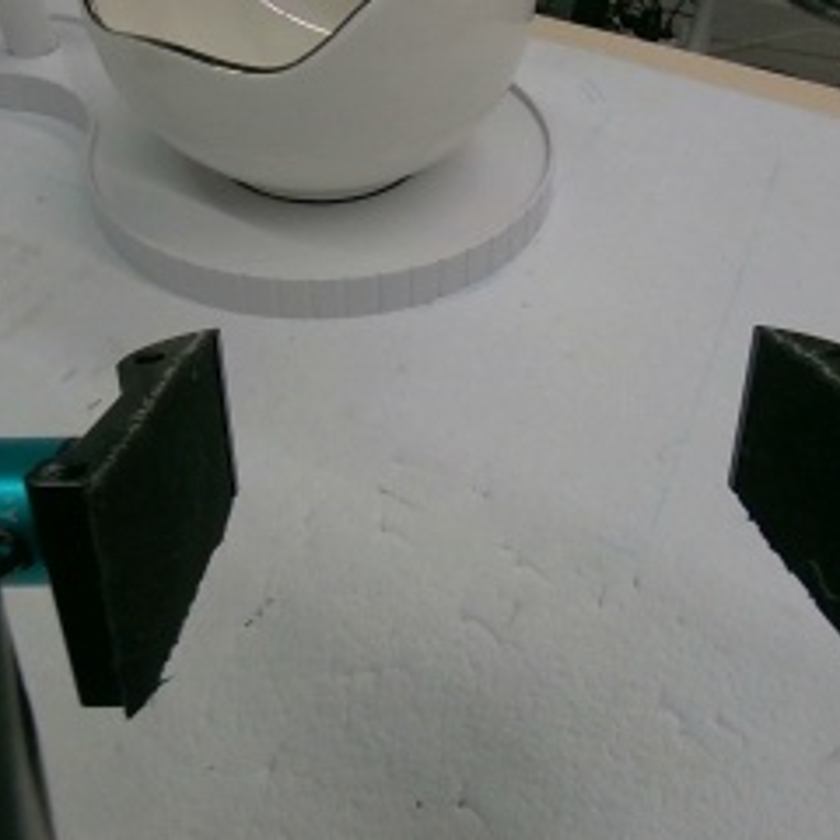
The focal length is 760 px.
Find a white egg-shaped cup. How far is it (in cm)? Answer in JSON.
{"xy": [316, 96], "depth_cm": 19.7}
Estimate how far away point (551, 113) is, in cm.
31.5
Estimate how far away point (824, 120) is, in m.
0.317
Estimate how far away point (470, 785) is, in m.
0.146
